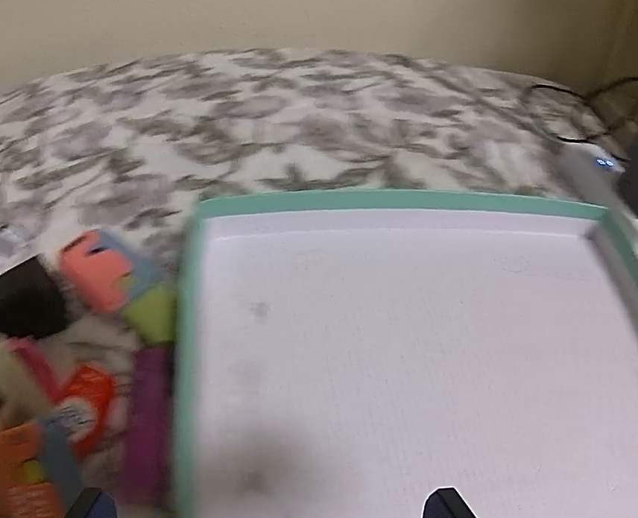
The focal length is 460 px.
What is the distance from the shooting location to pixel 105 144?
1.180ft

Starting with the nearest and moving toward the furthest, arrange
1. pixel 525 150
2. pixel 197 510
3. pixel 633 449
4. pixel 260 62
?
pixel 197 510 < pixel 633 449 < pixel 525 150 < pixel 260 62

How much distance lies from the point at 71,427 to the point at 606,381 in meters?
0.289

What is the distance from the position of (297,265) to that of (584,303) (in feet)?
0.615

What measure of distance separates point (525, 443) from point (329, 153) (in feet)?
0.796

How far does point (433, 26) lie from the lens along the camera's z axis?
19.80 inches

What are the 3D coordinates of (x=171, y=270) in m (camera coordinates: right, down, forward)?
(-0.087, 0.005, 0.263)

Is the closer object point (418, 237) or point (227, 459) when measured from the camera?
point (227, 459)

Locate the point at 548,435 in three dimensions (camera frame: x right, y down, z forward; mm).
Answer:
(121, 82, 201)

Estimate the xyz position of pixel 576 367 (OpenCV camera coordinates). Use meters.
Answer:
(0.151, 0.053, 0.230)

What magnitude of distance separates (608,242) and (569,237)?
0.031 metres

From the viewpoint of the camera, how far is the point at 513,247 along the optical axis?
290 millimetres

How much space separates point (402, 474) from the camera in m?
0.185

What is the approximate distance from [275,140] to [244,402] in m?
0.222

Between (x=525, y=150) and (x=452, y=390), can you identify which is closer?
(x=452, y=390)

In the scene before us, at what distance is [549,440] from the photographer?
0.199m

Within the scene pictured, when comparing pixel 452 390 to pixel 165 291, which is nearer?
pixel 452 390

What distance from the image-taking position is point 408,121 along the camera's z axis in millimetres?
389

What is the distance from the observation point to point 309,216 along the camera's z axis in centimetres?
27.6

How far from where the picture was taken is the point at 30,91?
0.470 meters

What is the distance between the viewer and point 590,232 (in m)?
0.303

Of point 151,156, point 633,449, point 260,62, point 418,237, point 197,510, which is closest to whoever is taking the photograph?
point 197,510

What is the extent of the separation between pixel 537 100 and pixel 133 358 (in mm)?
500
